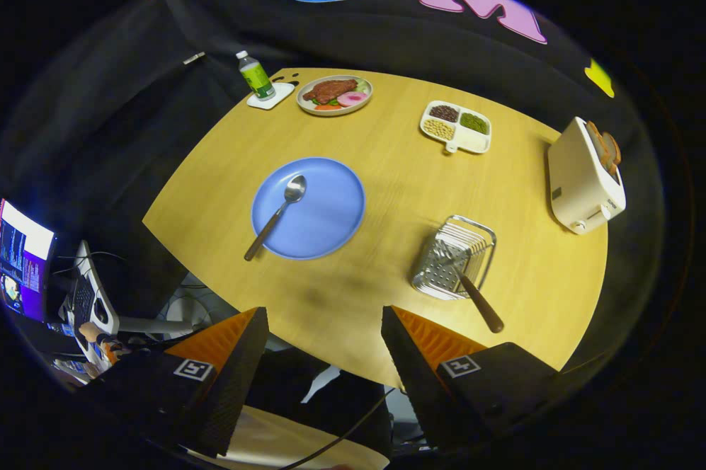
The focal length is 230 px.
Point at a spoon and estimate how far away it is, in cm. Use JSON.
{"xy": [278, 215], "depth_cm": 38.4}
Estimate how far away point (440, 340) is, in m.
0.09
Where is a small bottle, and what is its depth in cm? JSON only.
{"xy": [255, 75], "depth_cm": 48.4}
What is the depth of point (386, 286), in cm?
31.8
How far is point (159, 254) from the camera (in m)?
1.00
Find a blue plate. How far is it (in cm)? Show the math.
Position in the image: (328, 219)
Edges: (251, 208), (365, 208)
Size in pixels = 365 - 251 = 114 px
True size ~ 19.9 cm
Distance from the camera = focal length * true size / size in pixels = 230 * 19.9 / 114 = 40.1 cm
